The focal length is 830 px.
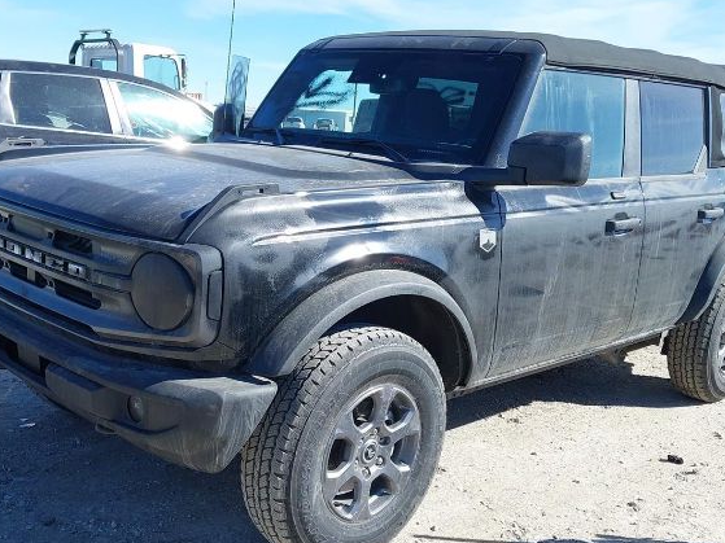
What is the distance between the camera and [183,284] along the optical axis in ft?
8.26

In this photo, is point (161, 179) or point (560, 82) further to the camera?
point (560, 82)

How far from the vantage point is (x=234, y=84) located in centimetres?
478

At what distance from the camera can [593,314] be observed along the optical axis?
4.04 meters

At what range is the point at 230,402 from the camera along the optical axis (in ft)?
8.27

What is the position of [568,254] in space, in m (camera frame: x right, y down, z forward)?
(0.92, -0.07, 3.78)

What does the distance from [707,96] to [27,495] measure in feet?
14.0

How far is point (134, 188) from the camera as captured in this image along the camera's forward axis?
114 inches

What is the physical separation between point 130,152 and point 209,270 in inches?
55.7

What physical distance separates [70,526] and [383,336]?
1.43 meters

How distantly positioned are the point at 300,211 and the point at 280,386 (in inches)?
23.0

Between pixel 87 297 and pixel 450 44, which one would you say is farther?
pixel 450 44

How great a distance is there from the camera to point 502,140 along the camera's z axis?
3.57 meters

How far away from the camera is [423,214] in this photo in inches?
125

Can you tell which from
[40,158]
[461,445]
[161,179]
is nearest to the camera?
[161,179]

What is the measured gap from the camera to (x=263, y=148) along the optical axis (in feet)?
12.8

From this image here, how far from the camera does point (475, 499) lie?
12.0 feet

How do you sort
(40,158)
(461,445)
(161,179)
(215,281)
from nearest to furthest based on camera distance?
1. (215,281)
2. (161,179)
3. (40,158)
4. (461,445)

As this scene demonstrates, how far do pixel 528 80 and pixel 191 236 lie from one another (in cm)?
186

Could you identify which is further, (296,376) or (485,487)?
(485,487)

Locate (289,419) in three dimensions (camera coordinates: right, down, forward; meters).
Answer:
(-0.24, 0.48, 2.69)

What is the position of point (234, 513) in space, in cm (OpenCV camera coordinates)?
(-53, 99, 336)

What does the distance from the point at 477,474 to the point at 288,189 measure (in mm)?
1805
